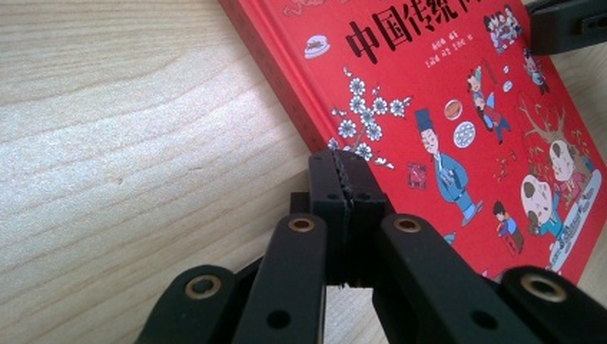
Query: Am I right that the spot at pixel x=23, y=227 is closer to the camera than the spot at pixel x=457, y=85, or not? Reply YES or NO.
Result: YES
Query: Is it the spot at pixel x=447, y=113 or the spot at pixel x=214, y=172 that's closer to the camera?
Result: spot at pixel x=214, y=172
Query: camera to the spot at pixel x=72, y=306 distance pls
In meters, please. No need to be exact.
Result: 0.07
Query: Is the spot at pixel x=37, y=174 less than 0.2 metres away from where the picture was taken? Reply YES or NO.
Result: YES
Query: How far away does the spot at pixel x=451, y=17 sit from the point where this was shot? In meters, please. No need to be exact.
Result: 0.14
